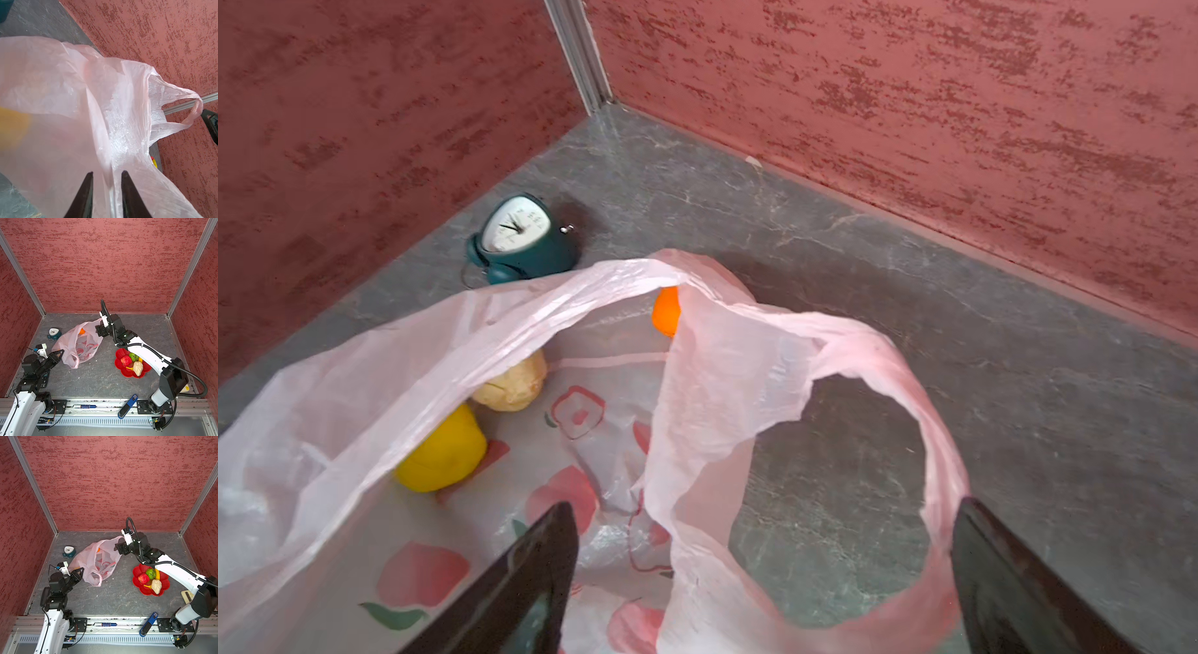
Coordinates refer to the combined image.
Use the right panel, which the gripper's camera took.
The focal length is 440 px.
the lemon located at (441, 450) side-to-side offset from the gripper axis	left 24.0 cm
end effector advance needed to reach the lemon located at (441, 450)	18.8 cm
